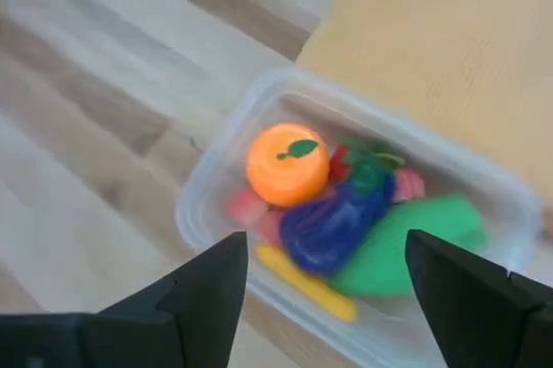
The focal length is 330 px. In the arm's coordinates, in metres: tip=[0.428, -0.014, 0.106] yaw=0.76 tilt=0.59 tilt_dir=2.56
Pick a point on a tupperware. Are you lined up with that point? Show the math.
Tupperware: pixel (387, 340)
Going straight down, the gripper lands at: (335, 249)
Offset right in the picture: about 0.030 m
Offset up in the picture: about -0.057 m
Picture right, in the arm's axes = (cos(yaw), sin(yaw)) = (cos(0.76), sin(0.76)) = (0.725, 0.689)
Picture up, in the arm's axes = (-sin(yaw), cos(yaw)) = (-0.689, 0.725)
Move = offset right * picture right + offset up * picture up = 0.030 * (0.725, 0.689) + (-0.057) * (-0.689, 0.725) = (0.061, -0.021) m
Goal = tip + move = (0.428, -0.014) + (0.061, -0.021) = (0.489, -0.035) m
Length of the move = sqrt(0.061^2 + (-0.021)^2) = 0.065 m
Lined up (within 0.02 m)? 0.065 >= 0.02, so no
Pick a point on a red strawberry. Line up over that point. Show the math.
Red strawberry: pixel (248, 208)
Going straight down, the gripper lands at: (335, 249)
Offset right in the picture: about -0.055 m
Offset up in the picture: about 0.026 m
Picture right, in the arm's axes = (cos(yaw), sin(yaw)) = (cos(0.76), sin(0.76)) = (0.725, 0.689)
Picture up, in the arm's axes = (-sin(yaw), cos(yaw)) = (-0.689, 0.725)
Move = offset right * picture right + offset up * picture up = -0.055 * (0.725, 0.689) + 0.026 * (-0.689, 0.725) = (-0.058, -0.019) m
Goal = tip + move = (0.428, -0.014) + (-0.058, -0.019) = (0.370, -0.033) m
Length of the move = sqrt((-0.058)^2 + (-0.019)^2) = 0.061 m
Lined up already (within 0.02 m)? 0.061 >= 0.02, so no
